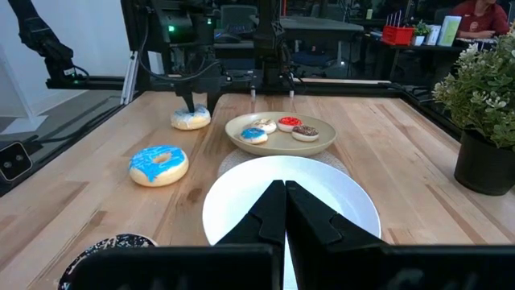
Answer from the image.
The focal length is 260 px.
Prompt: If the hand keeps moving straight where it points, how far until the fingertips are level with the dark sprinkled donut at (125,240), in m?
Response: Roughly 0.104 m.

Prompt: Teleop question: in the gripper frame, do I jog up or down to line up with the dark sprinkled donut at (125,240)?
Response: Down.

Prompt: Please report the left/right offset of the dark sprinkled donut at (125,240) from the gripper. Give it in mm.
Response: 140 mm to the left.

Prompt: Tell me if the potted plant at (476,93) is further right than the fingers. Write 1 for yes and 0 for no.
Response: 1

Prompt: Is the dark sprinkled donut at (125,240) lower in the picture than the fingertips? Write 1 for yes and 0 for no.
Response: 1.

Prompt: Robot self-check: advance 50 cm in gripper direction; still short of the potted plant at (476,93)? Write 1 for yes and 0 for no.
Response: 0

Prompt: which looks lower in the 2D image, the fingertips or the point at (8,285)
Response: The point at (8,285).

